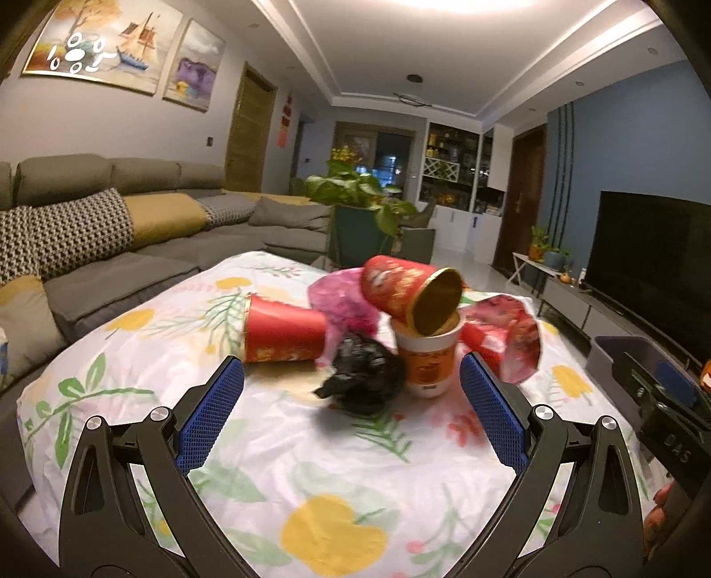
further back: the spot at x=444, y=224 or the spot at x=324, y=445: spot at x=444, y=224
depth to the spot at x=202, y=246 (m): 1.24
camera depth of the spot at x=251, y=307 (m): 0.25
